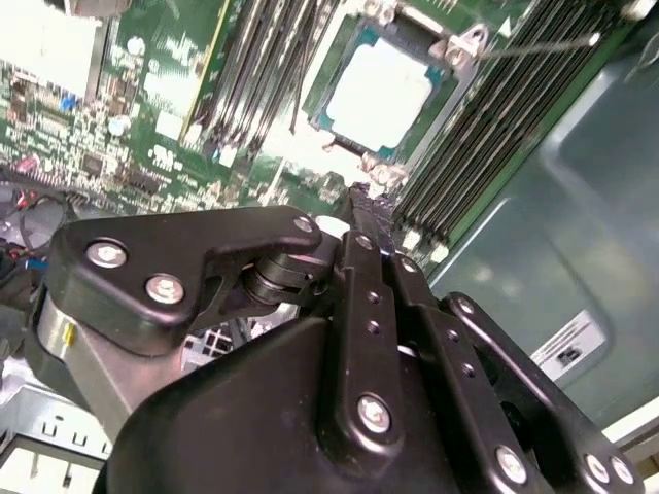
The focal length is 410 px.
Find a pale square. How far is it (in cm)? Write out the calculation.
Location: (382, 86)
Endpoints: (354, 139), (403, 54)
Size in the image = √((403 − 354)² + (139 − 54)²) = 98 px
Actual size ≈ 4.7 cm
Distance = focal length × actual size / size in the image = 410 × 4.7 / 98 = 19.7 cm
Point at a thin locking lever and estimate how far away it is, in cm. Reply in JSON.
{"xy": [556, 46], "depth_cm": 19.4}
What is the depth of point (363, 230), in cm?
13.7
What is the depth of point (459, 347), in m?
0.090
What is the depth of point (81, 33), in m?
0.197
